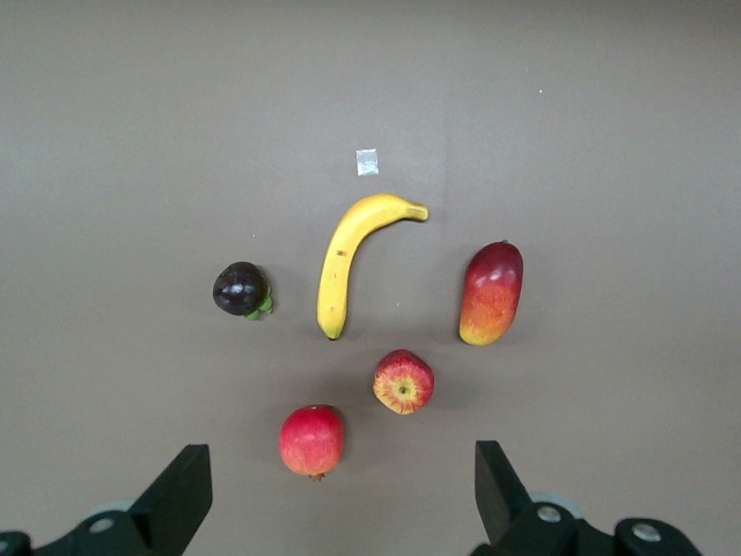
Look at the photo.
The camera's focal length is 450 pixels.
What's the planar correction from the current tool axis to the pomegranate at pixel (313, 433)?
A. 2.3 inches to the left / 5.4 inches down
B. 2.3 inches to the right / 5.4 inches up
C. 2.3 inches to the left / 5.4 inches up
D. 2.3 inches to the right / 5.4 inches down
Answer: A
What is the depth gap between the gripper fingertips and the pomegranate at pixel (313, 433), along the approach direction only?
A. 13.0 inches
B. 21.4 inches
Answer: A
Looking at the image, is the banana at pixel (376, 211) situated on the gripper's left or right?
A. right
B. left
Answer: A
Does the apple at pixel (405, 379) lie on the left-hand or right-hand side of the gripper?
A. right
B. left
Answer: A
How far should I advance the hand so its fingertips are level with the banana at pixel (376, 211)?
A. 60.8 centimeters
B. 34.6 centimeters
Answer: B
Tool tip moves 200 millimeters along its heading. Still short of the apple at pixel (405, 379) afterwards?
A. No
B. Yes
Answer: B
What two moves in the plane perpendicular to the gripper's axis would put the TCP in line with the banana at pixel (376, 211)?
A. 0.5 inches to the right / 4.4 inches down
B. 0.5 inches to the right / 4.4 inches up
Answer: B
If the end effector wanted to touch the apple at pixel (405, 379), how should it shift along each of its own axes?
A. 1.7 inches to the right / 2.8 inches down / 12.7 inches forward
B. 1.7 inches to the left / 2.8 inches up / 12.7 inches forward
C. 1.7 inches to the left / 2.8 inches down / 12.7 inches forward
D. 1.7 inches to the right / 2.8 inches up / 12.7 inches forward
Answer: A
